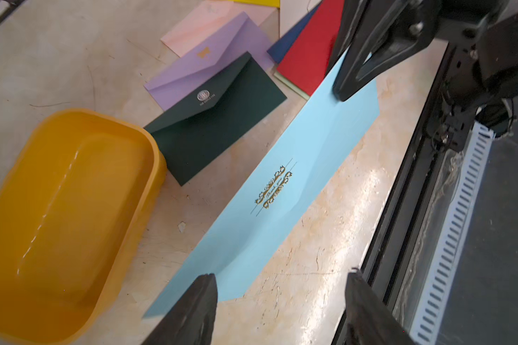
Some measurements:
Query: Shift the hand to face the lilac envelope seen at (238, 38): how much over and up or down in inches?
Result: 2.6 inches left and 2.8 inches up, then it's aligned.
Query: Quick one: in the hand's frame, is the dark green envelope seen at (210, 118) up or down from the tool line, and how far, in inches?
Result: The up/down offset of the dark green envelope seen at (210, 118) from the tool axis, in gripper coordinates, is 1.5 inches down.
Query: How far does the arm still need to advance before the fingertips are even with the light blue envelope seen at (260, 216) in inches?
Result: About 2.6 inches.
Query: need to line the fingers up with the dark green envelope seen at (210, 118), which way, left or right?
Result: The answer is left.
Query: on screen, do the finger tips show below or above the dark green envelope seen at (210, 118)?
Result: In the shot, the finger tips are below the dark green envelope seen at (210, 118).
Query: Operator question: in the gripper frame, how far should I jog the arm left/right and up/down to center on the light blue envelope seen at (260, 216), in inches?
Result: To line the gripper up with the light blue envelope seen at (260, 216) in its own frame, it should move 0.4 inches left and 0.9 inches down.
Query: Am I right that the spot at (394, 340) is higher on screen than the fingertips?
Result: No.
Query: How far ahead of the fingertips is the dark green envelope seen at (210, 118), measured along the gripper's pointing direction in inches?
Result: Close to 12.3 inches.
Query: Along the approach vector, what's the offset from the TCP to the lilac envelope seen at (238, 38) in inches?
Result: Estimated 16.2 inches.
